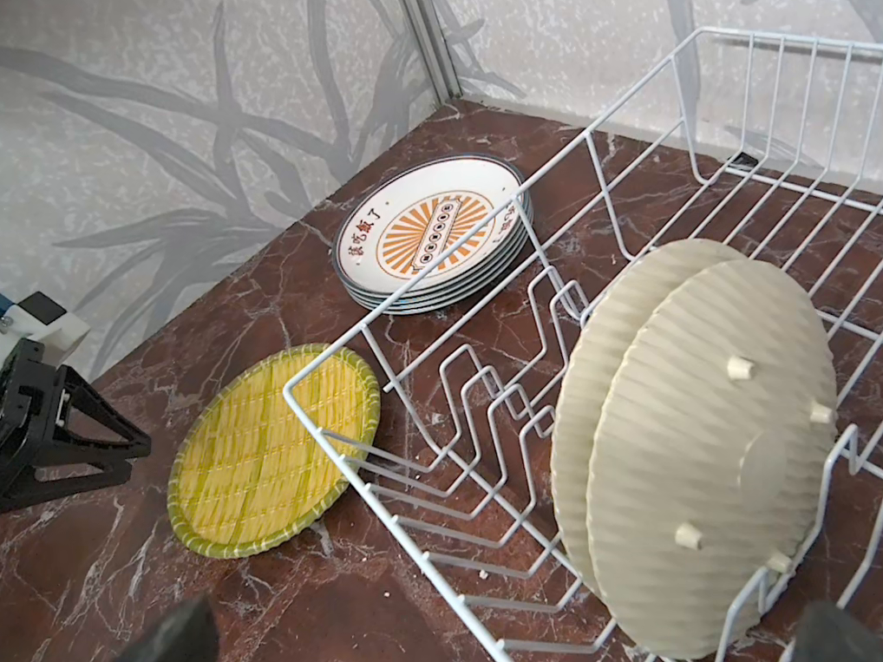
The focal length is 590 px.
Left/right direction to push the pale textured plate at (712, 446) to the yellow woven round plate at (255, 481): left.
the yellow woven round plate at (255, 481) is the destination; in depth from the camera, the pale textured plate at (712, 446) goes farther
